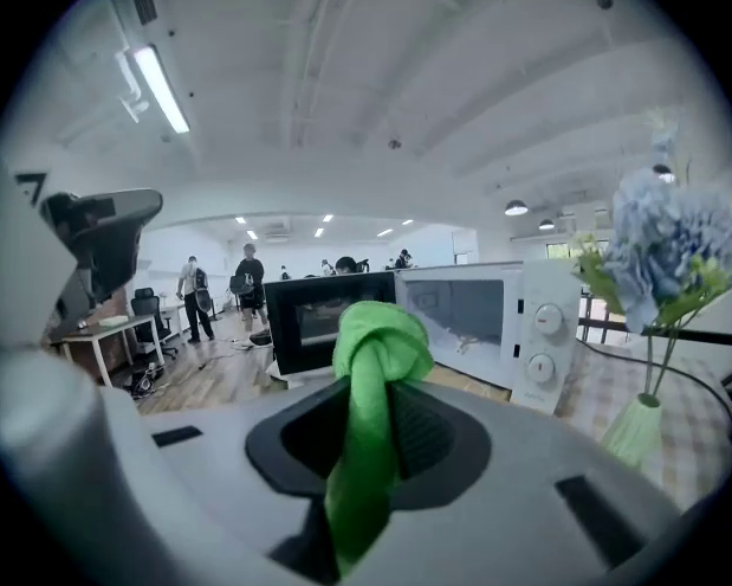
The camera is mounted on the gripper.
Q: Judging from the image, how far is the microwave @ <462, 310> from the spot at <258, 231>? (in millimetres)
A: 5565 mm or so.
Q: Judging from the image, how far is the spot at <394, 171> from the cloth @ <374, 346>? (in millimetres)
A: 4131 mm or so.
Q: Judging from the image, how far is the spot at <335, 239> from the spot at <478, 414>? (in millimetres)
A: 5636 mm or so.
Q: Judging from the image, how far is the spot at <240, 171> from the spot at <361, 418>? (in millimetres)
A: 3734 mm or so.
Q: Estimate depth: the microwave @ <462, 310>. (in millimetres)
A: The camera is 587 mm from the microwave @ <462, 310>.
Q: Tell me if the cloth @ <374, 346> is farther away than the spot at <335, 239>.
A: No
